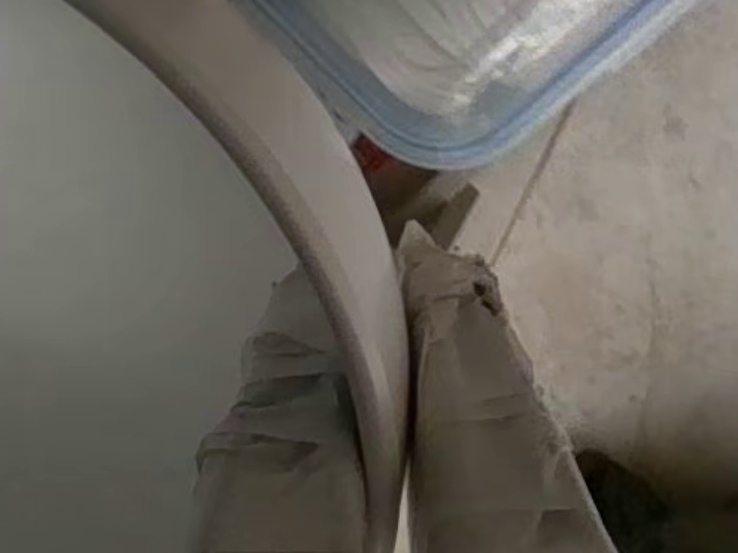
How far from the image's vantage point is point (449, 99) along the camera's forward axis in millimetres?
361

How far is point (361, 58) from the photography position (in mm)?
361

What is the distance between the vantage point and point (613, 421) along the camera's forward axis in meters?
0.722

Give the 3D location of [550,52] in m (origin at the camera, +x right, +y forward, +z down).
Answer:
(0.063, 0.349, -0.078)

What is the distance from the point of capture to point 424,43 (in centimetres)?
35.5

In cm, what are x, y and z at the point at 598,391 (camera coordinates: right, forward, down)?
(16.7, 71.7, 8.6)

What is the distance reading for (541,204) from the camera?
0.681 m

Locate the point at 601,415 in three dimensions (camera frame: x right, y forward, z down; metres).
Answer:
(0.171, 0.722, 0.104)

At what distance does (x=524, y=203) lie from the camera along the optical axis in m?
0.684

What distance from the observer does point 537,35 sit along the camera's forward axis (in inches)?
13.66

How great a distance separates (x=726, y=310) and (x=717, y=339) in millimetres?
21

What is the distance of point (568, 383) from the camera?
72.2cm

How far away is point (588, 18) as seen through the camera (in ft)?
1.127
